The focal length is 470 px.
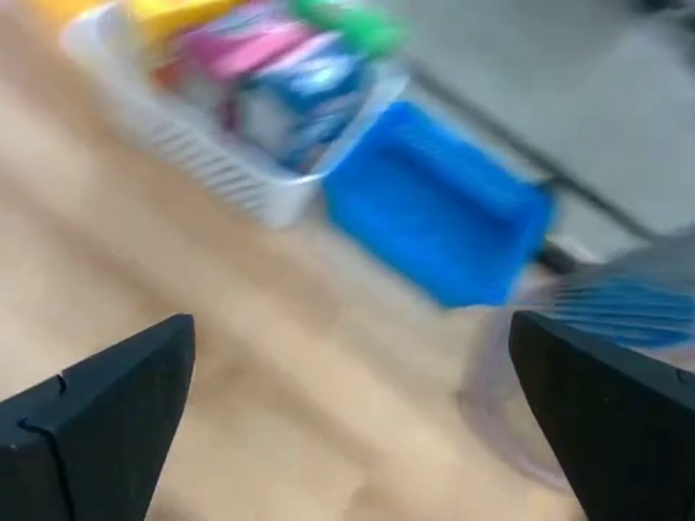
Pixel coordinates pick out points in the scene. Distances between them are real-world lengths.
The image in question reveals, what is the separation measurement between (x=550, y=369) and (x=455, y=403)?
0.892 feet

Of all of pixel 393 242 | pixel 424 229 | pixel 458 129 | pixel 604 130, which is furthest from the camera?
pixel 604 130

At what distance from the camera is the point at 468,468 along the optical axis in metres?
0.332

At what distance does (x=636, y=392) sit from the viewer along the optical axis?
73 mm

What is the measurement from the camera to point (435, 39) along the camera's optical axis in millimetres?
1829

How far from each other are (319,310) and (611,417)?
11.04 inches

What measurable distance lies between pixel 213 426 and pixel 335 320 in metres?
0.112

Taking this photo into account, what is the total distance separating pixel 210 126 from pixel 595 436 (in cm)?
27.0

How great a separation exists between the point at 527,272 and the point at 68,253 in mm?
361

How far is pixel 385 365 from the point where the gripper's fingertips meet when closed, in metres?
0.246

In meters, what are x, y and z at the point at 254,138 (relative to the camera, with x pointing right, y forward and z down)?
(-0.058, 0.286, -0.075)

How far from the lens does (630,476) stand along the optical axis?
7.5 centimetres

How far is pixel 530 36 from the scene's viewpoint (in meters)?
1.992

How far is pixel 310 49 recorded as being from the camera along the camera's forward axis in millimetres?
276

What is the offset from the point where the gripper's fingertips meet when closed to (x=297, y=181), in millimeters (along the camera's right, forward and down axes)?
(-36, 184, -67)

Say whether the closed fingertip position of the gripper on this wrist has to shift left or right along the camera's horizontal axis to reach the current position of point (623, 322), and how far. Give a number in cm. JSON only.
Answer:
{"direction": "right", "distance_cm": 15.3}

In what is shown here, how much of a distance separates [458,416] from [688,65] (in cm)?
255.0

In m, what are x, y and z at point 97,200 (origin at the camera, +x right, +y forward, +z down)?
(-0.187, 0.340, -0.045)

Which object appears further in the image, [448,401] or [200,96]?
[448,401]

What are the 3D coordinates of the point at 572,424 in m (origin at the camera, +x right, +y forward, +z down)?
(0.041, 0.088, 0.030)

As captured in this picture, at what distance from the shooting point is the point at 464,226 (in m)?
0.415

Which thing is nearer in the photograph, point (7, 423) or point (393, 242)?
point (7, 423)

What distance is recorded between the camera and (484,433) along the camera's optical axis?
0.342 metres

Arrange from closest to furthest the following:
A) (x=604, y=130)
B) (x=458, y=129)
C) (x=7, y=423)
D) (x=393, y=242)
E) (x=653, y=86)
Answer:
(x=7, y=423)
(x=393, y=242)
(x=458, y=129)
(x=604, y=130)
(x=653, y=86)

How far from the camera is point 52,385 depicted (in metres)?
0.068

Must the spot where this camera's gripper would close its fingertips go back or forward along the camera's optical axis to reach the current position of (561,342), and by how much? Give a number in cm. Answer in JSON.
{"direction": "back", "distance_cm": 1.9}

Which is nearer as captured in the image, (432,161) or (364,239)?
(364,239)
